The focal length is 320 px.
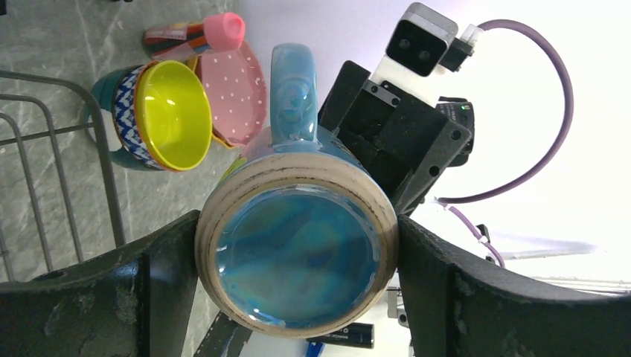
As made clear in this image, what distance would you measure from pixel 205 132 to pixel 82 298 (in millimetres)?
345

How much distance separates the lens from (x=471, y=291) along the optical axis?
7.3 cm

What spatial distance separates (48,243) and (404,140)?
0.332m

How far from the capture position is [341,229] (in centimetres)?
12.7

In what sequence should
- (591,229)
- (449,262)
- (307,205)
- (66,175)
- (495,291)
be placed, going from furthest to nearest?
(591,229)
(66,175)
(307,205)
(449,262)
(495,291)

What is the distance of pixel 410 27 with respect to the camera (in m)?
0.234

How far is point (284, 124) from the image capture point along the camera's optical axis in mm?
128

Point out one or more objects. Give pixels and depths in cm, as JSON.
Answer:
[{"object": "small pink bottle", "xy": [201, 33], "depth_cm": 38.4}]

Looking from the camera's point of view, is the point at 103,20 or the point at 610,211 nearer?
the point at 103,20

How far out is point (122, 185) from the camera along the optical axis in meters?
0.373

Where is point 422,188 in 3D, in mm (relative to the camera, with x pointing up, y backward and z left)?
(-6, -236, -79)

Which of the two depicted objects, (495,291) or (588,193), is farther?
(588,193)

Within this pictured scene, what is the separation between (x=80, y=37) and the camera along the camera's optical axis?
0.330 metres

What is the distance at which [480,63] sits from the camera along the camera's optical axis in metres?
0.657

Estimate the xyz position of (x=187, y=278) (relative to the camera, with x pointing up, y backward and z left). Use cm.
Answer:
(-3.6, -11.8, 4.7)

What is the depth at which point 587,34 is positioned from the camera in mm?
594

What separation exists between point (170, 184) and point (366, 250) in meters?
0.392

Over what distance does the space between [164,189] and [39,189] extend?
156 mm
